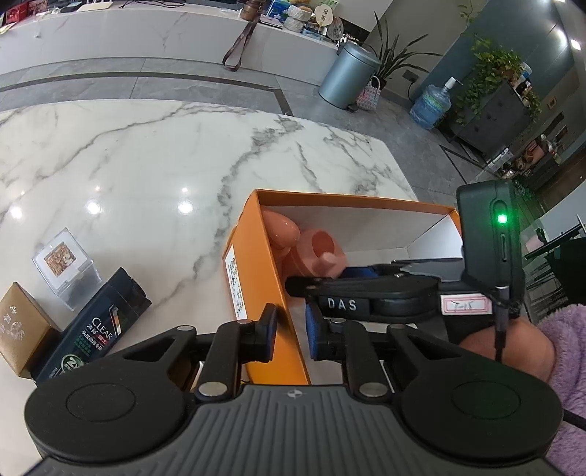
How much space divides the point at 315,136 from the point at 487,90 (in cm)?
243.8

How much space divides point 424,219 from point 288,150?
23.1 cm

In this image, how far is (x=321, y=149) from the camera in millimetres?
457

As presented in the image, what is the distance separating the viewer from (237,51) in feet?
3.999

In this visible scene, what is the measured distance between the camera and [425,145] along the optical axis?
185.6 cm

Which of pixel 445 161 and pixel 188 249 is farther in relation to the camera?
pixel 445 161

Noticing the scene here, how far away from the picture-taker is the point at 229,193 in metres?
0.325

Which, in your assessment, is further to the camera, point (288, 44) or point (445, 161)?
point (445, 161)

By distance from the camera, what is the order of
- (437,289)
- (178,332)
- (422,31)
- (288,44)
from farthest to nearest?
(422,31) → (288,44) → (437,289) → (178,332)

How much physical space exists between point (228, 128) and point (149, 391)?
0.400m

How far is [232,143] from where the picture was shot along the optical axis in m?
0.372

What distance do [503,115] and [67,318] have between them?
3272mm

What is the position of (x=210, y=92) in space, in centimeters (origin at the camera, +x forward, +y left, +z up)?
(109.3, 38.8, 70.5)

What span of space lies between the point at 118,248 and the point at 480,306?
0.973ft

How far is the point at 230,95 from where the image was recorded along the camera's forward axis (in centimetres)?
114.1

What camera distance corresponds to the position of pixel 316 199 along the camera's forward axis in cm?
21.7

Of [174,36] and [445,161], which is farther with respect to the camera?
[445,161]

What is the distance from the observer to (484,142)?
7.794ft

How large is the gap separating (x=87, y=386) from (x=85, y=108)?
0.438 metres

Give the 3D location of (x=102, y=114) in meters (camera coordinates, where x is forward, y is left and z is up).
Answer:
(0.298, 0.286, 0.193)

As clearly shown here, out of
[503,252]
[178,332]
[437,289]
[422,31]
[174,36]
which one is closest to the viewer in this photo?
[178,332]

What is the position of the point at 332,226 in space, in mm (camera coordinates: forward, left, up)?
(268, -38, 17)

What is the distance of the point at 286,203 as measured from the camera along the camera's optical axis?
0.209 m
